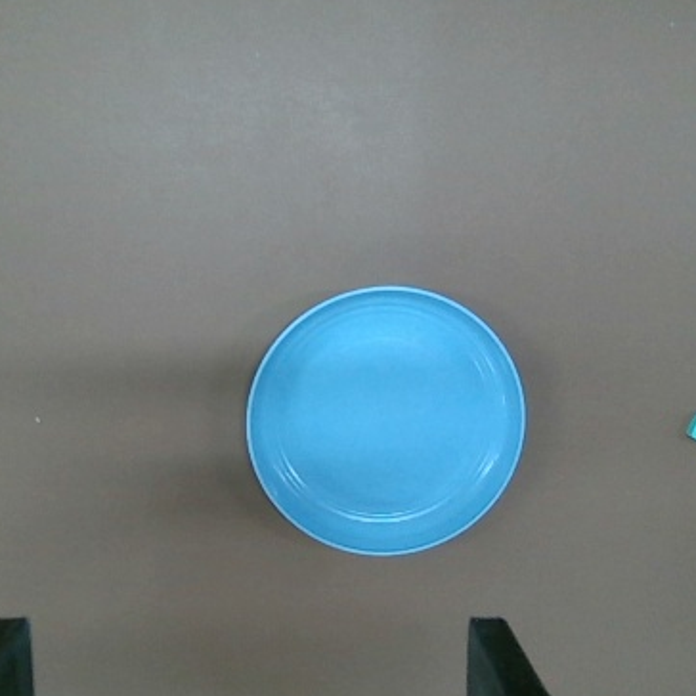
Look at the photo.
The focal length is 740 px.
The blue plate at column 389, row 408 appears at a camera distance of 53.8 cm.
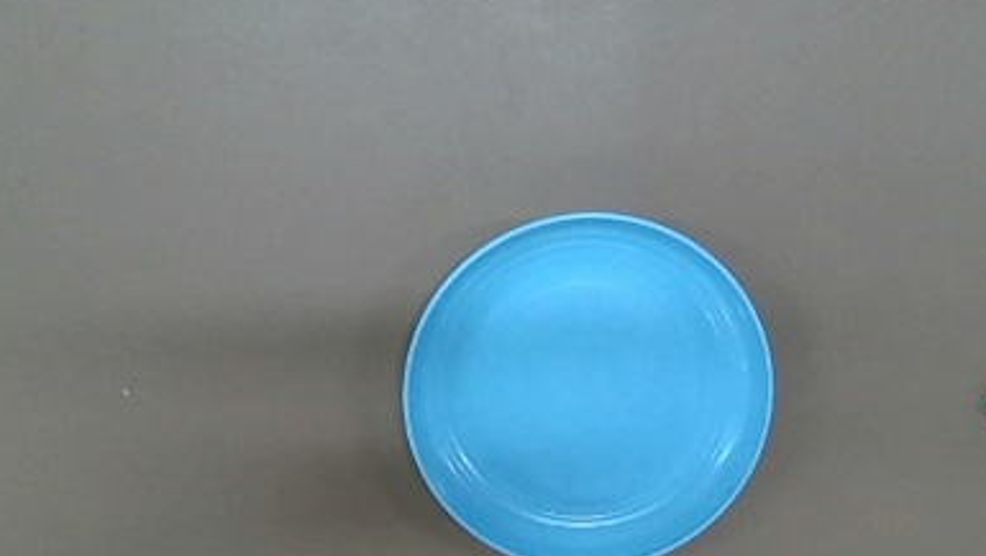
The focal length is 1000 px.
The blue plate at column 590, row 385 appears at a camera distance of 54.4 cm.
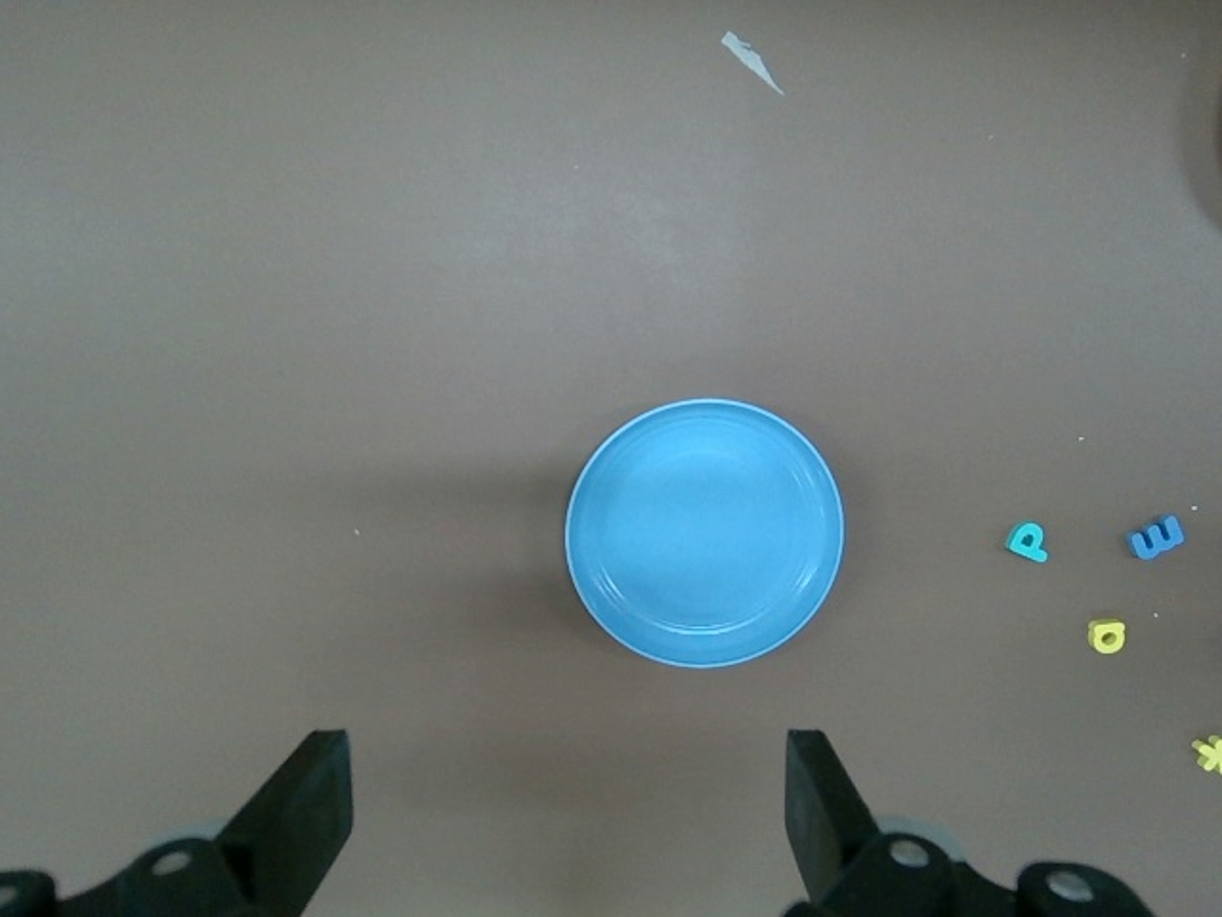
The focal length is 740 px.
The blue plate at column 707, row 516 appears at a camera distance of 53.8 cm.
